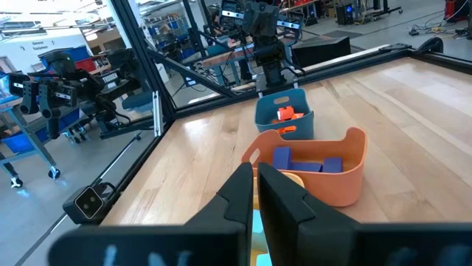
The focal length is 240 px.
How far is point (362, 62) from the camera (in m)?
0.666
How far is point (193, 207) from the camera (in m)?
0.359
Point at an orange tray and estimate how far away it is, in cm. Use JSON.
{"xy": [335, 188], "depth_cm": 26.2}
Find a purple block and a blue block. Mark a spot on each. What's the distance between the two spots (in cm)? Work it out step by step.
Purple block: at (310, 165), depth ≈ 34.3 cm
Blue block: at (333, 162), depth ≈ 33.2 cm
Difference across the image ≈ 3.0 cm
Depth difference = 34.3 − 33.2 = 1.1 cm
Straight-line distance = √(difference across the image² + depth difference²) = √(3.0² + 1.1²) = 3.2 cm
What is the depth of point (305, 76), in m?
0.705
